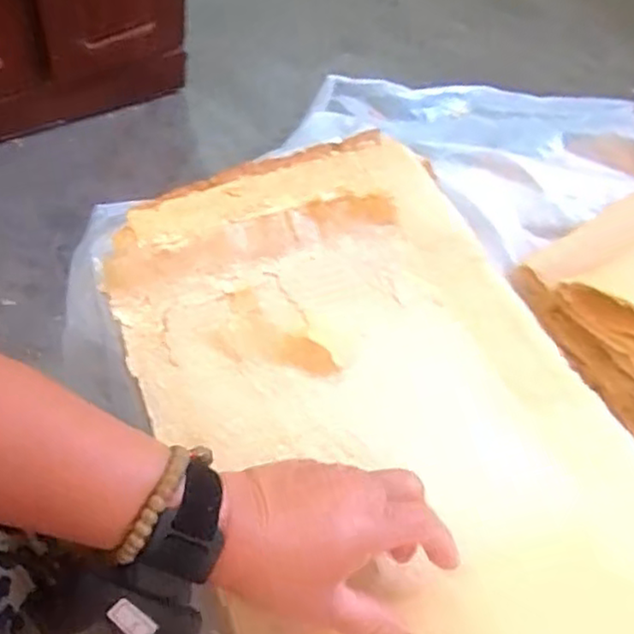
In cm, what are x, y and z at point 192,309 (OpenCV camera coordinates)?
(-10.2, -0.6, 51.3)

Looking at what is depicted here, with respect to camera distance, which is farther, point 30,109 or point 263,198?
point 30,109

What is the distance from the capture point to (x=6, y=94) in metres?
1.26

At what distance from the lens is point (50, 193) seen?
1301 millimetres

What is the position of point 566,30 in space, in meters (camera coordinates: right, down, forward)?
(0.575, -0.710, 1.839)

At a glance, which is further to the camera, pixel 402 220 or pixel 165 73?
pixel 165 73

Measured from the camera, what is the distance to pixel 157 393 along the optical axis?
474 millimetres

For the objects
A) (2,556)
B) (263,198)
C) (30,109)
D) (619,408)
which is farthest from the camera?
(30,109)

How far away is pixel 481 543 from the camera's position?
45.7cm

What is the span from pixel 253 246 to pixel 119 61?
0.99m

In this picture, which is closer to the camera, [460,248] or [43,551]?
[43,551]

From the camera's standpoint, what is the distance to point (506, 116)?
916 millimetres

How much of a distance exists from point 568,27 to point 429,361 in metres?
1.59

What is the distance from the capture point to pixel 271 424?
0.47 m

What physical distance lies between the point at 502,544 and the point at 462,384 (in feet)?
0.38

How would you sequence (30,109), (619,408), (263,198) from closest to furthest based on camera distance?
(263,198)
(619,408)
(30,109)

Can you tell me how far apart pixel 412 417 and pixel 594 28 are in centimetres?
165.2

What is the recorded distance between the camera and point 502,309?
0.58 metres

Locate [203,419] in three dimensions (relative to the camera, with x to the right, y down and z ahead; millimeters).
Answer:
(-85, 73, 467)

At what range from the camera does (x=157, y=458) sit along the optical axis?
1.118ft

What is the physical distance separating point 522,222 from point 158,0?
90.8 centimetres

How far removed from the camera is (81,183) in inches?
50.72

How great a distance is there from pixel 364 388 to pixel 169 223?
0.21 metres
